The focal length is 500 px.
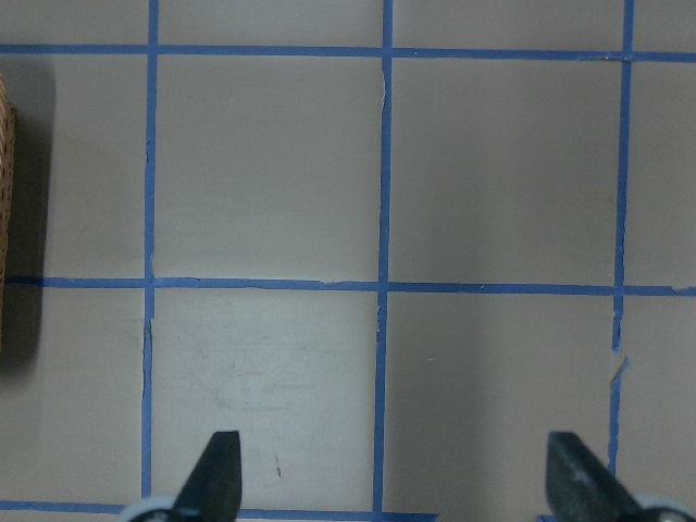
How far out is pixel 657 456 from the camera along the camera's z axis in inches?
20.45

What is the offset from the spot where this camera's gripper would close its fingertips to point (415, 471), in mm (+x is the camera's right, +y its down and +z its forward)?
(55, 158, 362)

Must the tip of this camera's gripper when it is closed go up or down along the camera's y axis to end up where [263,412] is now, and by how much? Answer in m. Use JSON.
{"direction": "down", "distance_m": 0.098}

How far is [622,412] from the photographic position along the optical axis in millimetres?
519

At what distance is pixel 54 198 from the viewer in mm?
521

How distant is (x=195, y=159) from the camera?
0.519 m

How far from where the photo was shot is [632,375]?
1.700ft

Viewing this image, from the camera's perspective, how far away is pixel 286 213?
0.519 metres

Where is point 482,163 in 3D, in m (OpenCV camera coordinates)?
(0.134, -0.102, 0.516)

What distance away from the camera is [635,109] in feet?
1.683

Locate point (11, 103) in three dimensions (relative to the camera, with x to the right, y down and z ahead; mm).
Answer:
(-350, -164, 517)

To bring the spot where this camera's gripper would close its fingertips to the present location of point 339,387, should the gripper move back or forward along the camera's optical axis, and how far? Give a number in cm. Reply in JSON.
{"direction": "forward", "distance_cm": 36.1}

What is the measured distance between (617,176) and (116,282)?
0.525 m

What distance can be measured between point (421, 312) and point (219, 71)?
323 millimetres

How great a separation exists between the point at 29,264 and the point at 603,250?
1.940ft

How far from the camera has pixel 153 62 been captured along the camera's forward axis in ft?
1.696

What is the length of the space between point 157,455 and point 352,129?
393mm

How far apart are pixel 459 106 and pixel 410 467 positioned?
1.230 ft

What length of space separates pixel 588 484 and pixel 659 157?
0.499 meters

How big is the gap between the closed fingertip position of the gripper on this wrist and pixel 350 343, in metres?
0.361

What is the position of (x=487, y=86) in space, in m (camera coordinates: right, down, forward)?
(0.139, -0.180, 0.514)

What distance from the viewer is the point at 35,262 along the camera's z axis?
20.55 inches
